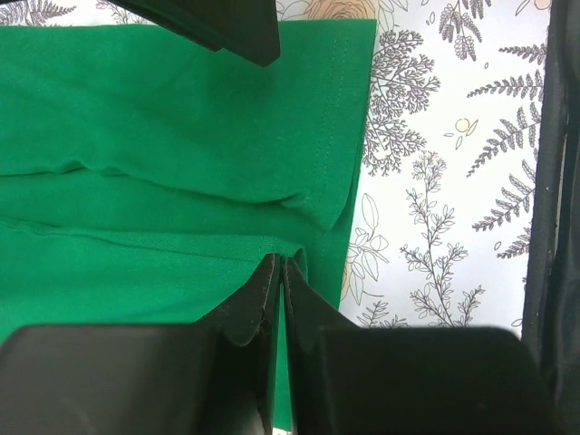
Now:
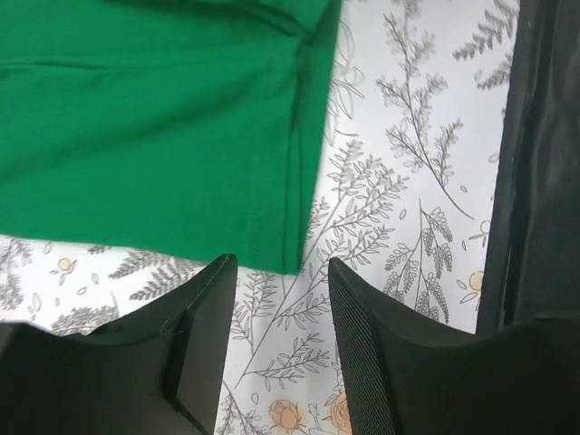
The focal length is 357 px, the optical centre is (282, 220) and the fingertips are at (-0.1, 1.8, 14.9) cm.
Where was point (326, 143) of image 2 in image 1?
[354, 302]
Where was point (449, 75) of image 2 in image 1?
[469, 245]
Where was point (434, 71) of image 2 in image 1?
[455, 241]
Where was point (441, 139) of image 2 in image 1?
[464, 303]
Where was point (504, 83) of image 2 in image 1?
[524, 253]
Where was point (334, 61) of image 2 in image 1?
[360, 229]
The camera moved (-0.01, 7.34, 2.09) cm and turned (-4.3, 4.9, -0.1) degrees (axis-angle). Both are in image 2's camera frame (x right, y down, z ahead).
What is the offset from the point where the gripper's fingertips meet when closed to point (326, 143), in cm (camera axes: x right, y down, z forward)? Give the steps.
Match in image 1: (354, 302)
Lens distortion: small
Corrected for the turn = (354, 302) rotated by (4.3, -4.9, 0.1) degrees = (322, 273)
Disparity in y = 273 − 143 = 130 px
Pixels from centre = 273 − 220 = 53 px
Depth = (focal length × move down − pixels from centre × move ahead) / disparity = (357 × 7.34 − 53 × 2.09) / 130 = (2620.38 − 110.77) / 130 = 2509.61 / 130 = 19.3 cm
Right of the camera = (x − centre x) × depth / focal length = (326 − 282) × 19.3 / 357 = 2.4 cm
Down from the camera = (y − centre y) × depth / focal length = (143 − 220) × 19.3 / 357 = -4.2 cm
From the fingertips = (right, down, depth) − fingertips = (2.4, -4.2, 19.3) − (-0.1, 1.8, 14.9) = (2.5, -6.0, 4.4) cm
If I closed now, would that point be between the fingertips? no
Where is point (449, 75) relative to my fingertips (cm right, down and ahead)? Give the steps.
Match in image 1: (469, 245)
Lens distortion: small
Corrected for the turn = (469, 245) rotated by (4.3, -4.9, 0.1) degrees = (431, 218)
Disparity in y = 218 − 75 = 143 px
Pixels from centre = 218 − 220 = -2 px
Depth = (focal length × move down − pixels from centre × move ahead) / disparity = (357 × 7.34 − (-2) × 2.09) / 143 = (2620.38 − (-4.18)) / 143 = 2624.56 / 143 = 18.4 cm
Right of the camera = (x − centre x) × depth / focal length = (449 − 282) × 18.4 / 357 = 8.6 cm
Down from the camera = (y − centre y) × depth / focal length = (75 − 220) × 18.4 / 357 = -7.5 cm
From the fingertips = (right, down, depth) − fingertips = (8.6, -7.5, 18.4) − (-0.1, 1.8, 14.9) = (8.7, -9.3, 3.5) cm
If I closed now, would that point be between the fingertips? no
